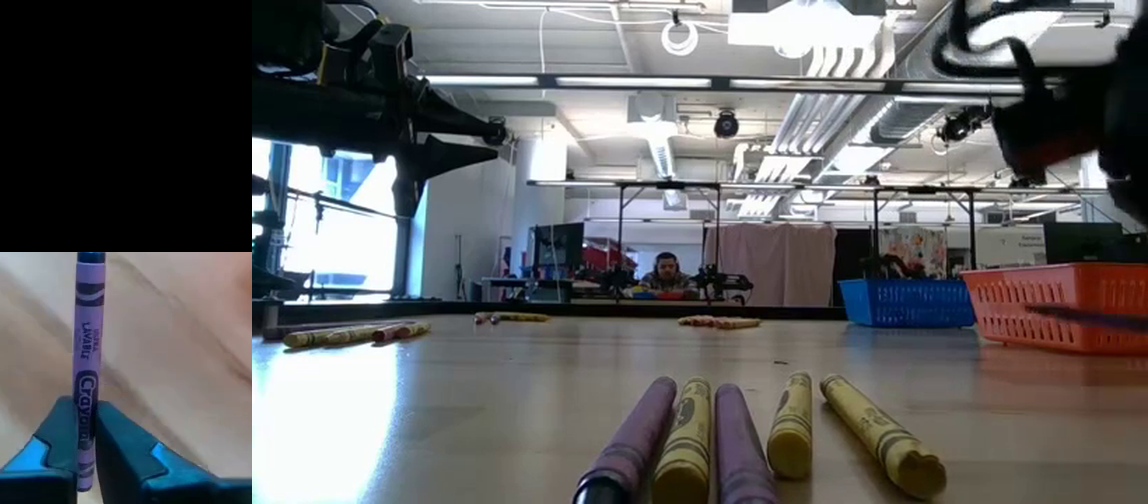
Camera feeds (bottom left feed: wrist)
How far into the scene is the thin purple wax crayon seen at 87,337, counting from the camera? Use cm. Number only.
9

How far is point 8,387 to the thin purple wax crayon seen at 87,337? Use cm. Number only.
5

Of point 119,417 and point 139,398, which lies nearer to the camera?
point 119,417

